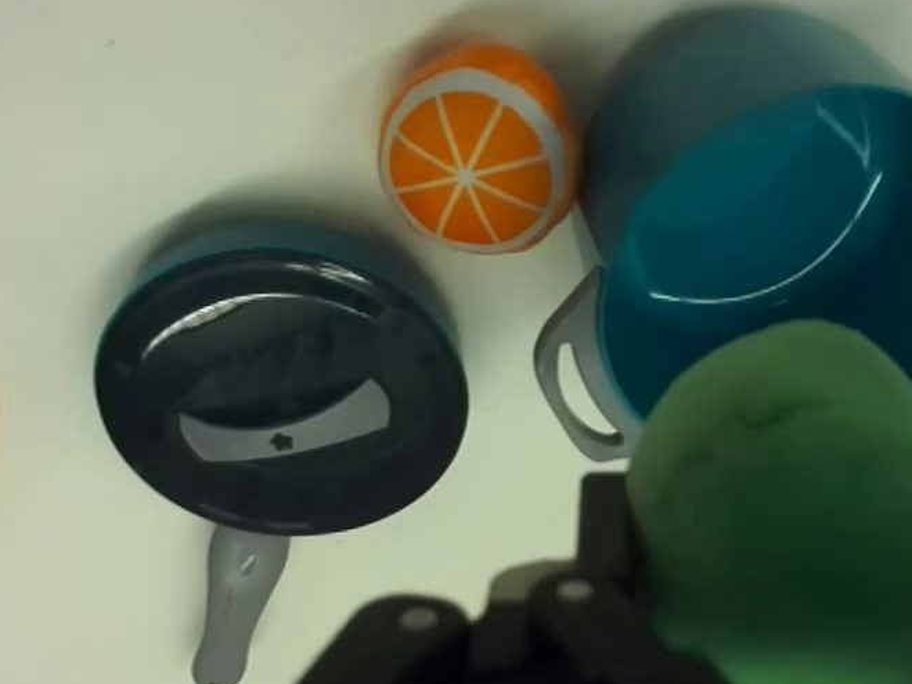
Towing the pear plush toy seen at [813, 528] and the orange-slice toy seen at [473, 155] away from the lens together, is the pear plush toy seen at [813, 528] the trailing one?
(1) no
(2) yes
2

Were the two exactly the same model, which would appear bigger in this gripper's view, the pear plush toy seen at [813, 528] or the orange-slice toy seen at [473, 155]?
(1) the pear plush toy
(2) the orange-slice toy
1

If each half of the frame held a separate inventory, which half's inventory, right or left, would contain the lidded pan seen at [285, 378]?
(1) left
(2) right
1

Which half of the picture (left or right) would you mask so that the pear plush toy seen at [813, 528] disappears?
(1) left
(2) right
2

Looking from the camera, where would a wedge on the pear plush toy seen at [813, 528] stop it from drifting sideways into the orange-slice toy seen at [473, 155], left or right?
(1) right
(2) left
2

